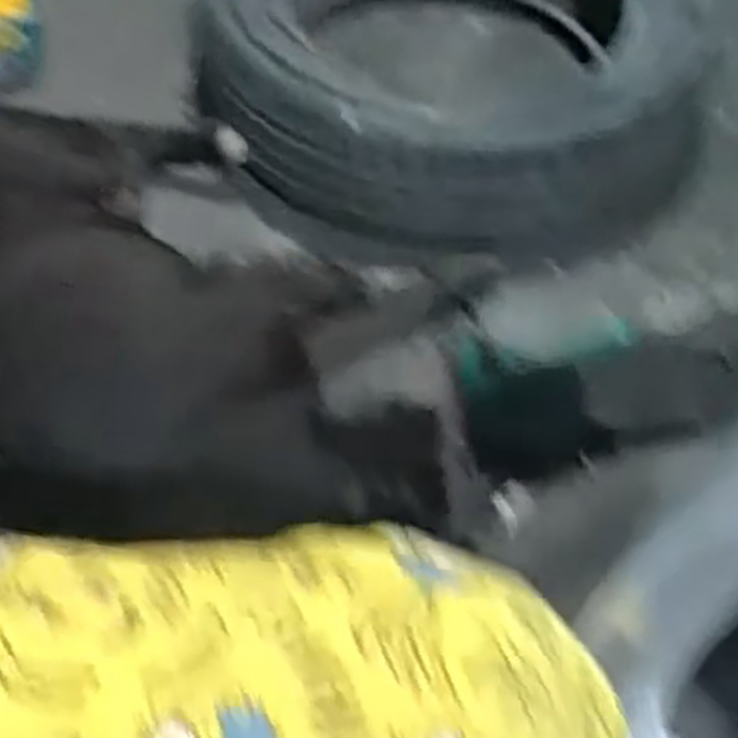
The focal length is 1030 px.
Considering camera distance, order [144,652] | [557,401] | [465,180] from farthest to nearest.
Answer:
[465,180] > [557,401] > [144,652]

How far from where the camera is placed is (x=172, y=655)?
0.333m

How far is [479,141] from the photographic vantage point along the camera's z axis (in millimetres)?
887

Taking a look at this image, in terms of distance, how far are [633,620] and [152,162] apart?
31.10 inches

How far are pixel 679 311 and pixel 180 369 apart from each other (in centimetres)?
48.2

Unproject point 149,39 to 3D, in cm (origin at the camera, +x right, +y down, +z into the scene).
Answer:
(-25.1, -37.6, 115.8)

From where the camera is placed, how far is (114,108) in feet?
3.744

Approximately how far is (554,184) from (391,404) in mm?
264

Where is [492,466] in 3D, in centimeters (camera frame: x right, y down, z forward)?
(10.7, 8.4, 90.6)

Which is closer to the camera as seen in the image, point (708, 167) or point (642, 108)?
point (642, 108)

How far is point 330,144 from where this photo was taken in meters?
0.940

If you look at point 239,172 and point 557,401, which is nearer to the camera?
point 557,401

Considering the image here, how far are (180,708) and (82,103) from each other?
0.963 m

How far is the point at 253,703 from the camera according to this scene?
325 mm

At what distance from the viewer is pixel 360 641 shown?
337 mm

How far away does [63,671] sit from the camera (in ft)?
1.079

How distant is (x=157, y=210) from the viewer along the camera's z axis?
1.074 m

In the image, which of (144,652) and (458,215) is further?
(458,215)

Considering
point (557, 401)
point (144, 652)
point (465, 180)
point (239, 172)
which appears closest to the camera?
point (144, 652)

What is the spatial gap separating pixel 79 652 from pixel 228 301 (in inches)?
19.89

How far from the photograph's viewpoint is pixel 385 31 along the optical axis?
4.148 ft

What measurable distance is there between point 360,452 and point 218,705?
0.462 metres

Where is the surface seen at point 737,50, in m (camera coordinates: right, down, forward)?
(0.397, -0.345, 1.120)
